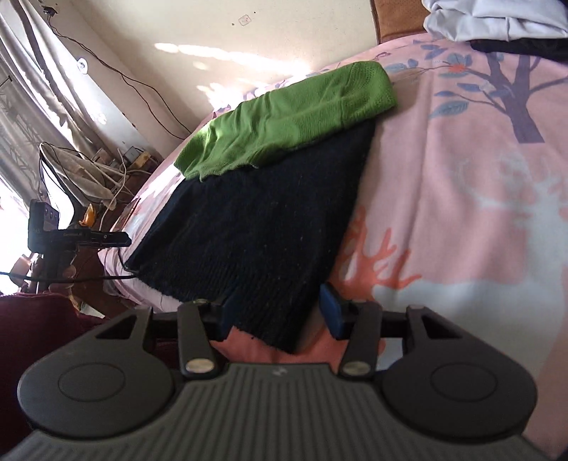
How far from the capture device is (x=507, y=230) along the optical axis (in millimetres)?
113

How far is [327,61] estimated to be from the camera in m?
0.518

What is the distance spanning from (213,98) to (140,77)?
34.4 cm

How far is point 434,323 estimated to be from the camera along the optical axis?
7.4 cm

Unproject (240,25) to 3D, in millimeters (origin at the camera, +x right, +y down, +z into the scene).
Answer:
(-98, -495, 499)

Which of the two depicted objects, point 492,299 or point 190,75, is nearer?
point 492,299

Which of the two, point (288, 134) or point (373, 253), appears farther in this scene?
point (288, 134)

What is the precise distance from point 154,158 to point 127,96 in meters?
0.272

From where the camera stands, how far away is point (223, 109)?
77.3 cm

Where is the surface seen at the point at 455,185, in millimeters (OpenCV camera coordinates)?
(122, -30, 154)

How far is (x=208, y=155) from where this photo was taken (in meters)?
0.437

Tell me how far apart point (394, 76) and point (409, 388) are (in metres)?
0.376

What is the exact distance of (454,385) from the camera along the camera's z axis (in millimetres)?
43

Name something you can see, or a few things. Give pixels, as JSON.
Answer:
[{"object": "stand", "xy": [53, 234]}, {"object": "black garment", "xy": [256, 227]}]

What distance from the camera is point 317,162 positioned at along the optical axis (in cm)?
25.2

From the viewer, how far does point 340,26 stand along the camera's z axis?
0.426 m

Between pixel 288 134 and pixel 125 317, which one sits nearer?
pixel 125 317

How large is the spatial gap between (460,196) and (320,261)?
108mm
